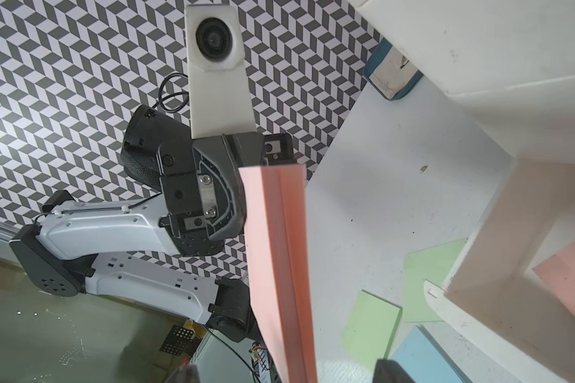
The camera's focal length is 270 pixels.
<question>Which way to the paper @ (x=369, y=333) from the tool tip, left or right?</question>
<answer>Should be right.</answer>
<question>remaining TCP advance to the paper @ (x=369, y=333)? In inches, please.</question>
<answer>6.9 inches from the fingertips.</answer>
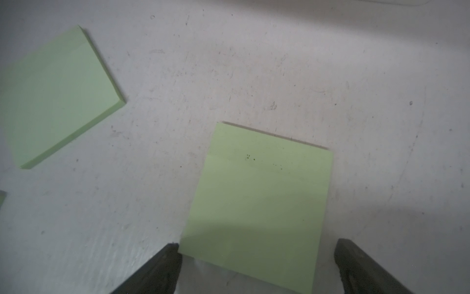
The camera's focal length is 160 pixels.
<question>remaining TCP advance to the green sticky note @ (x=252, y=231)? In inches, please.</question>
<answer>0.3 inches from the fingertips.</answer>
